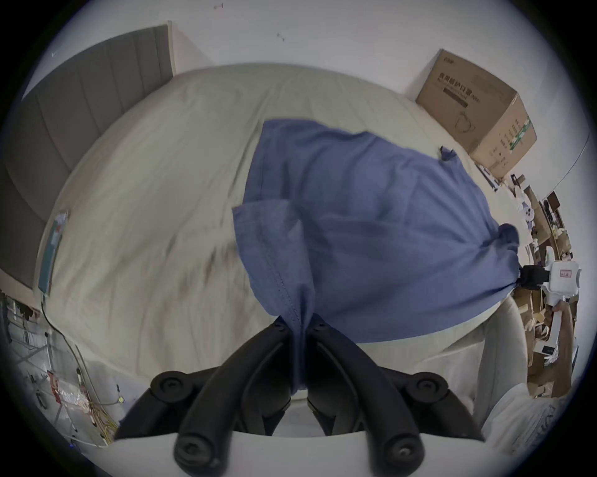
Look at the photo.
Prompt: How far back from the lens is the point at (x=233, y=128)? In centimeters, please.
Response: I'd say 24.5 cm.

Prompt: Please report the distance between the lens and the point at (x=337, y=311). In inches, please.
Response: Around 5.7 in.

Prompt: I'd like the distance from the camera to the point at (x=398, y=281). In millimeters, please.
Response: 163 mm or so.

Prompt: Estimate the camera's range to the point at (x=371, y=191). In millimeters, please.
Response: It's roughly 213 mm from the lens.

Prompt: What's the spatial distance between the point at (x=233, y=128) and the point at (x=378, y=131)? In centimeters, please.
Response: Just about 30.4 cm.

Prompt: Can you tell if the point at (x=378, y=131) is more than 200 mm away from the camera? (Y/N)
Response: Y

